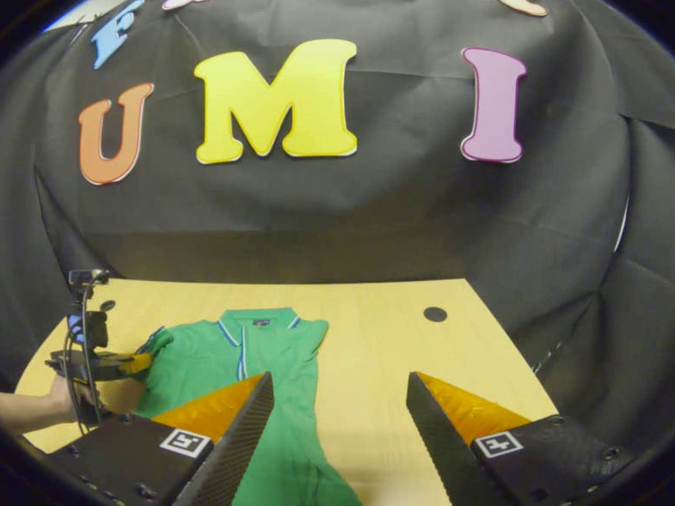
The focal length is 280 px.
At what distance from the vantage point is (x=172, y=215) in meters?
0.571

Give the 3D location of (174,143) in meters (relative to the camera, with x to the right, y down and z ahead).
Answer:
(-0.374, -0.289, 0.503)

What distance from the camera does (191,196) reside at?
0.555 m

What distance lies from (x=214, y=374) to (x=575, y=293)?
93.5 cm

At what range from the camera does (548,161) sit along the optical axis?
479mm

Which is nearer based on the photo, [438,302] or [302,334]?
[302,334]

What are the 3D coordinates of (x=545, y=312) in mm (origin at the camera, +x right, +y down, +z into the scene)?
(604, 192, 611)

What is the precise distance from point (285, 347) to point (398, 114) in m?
0.558

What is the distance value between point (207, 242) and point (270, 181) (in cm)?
23.0

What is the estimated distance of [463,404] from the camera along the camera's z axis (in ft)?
0.318

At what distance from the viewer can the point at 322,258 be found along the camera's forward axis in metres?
0.646

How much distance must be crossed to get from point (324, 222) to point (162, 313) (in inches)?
18.27

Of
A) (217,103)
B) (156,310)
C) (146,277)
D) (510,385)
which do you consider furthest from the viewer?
(146,277)

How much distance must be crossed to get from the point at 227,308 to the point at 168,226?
0.275 metres

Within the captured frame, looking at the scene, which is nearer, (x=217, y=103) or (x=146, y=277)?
(x=217, y=103)

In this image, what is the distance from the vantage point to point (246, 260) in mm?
645

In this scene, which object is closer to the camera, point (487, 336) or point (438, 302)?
point (487, 336)

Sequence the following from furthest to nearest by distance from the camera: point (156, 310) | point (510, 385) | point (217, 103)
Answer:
point (156, 310) > point (217, 103) > point (510, 385)

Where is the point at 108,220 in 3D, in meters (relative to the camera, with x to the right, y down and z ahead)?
(-0.640, -0.108, 0.562)

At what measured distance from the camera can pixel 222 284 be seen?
2.250ft

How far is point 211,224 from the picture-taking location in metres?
0.584

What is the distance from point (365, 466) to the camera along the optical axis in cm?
25.5

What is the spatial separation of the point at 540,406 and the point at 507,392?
3.06 inches
